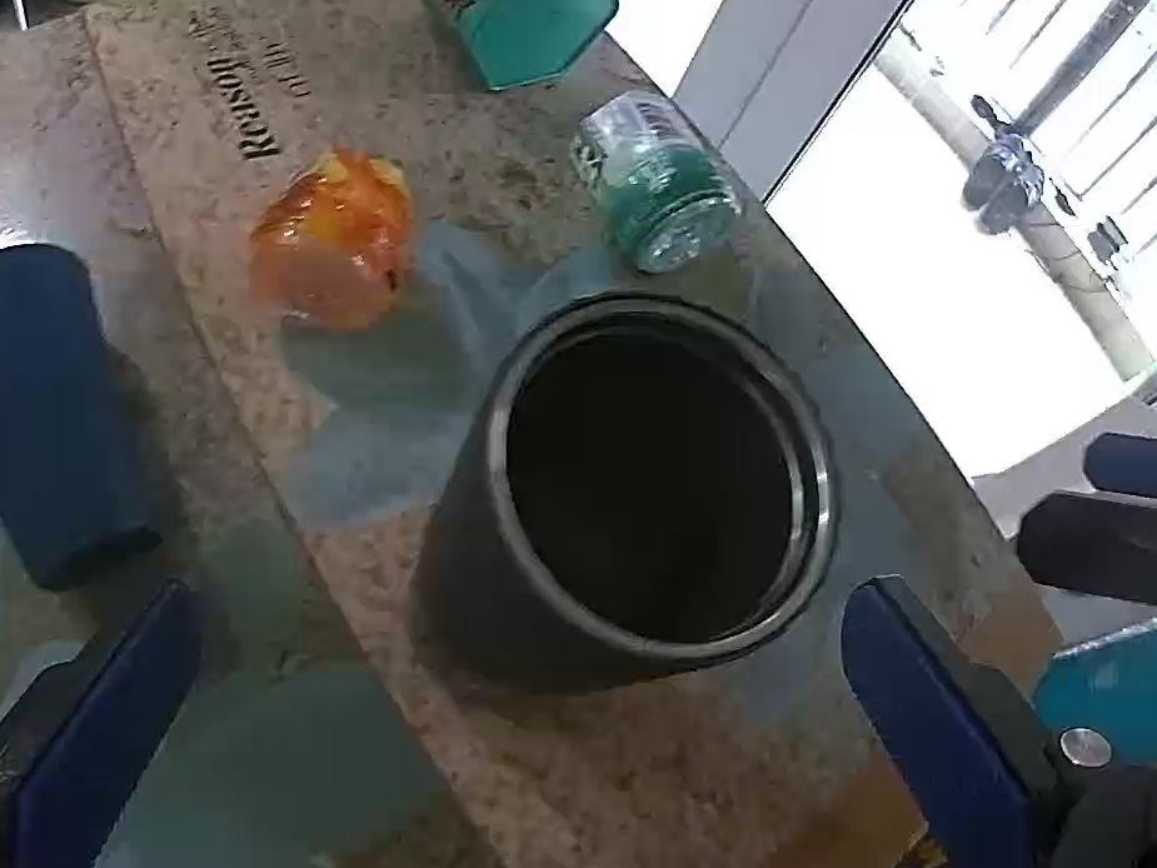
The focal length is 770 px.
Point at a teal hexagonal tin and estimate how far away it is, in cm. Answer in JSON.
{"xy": [508, 1], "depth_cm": 37.7}
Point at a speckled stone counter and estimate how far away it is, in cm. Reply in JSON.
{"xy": [673, 796], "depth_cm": 27.5}
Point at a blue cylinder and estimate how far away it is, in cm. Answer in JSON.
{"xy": [39, 414], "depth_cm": 22.3}
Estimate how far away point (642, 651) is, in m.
0.126
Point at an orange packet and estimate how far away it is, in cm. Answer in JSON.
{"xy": [333, 258], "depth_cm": 28.5}
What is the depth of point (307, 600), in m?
0.279
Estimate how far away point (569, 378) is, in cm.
17.2
